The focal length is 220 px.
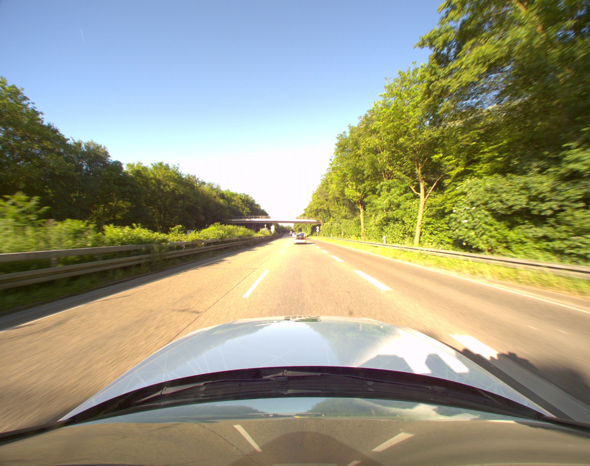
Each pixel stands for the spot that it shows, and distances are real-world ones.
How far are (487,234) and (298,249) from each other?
14.7m

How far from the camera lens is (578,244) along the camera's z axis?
24.1ft

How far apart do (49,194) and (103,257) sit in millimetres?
32769

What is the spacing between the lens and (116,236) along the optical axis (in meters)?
8.81

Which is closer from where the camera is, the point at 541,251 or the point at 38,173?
the point at 541,251

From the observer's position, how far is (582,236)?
287 inches

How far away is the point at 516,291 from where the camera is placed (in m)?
5.65

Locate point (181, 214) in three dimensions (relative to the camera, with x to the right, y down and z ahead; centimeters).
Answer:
(-2580, -385, 4840)

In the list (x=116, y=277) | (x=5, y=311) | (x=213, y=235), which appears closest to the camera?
(x=5, y=311)

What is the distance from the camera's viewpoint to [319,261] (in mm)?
12311

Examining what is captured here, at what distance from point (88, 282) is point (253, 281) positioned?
464 centimetres

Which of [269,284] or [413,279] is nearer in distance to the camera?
[269,284]

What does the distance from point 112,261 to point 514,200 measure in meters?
15.2

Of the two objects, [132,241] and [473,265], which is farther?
[132,241]

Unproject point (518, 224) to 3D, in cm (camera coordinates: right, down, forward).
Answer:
(999, -31, 1004)

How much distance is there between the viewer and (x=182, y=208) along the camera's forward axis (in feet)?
147

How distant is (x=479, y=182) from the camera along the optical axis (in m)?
11.2

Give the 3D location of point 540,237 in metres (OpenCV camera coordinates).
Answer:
(10.30, 0.23, 9.41)

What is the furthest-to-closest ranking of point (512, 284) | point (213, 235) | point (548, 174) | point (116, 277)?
point (213, 235) > point (548, 174) > point (116, 277) > point (512, 284)

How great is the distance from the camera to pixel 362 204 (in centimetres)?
2907

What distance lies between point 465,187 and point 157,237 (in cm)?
1533

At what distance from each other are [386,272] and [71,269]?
32.5 ft

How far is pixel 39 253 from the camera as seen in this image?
5.47 metres
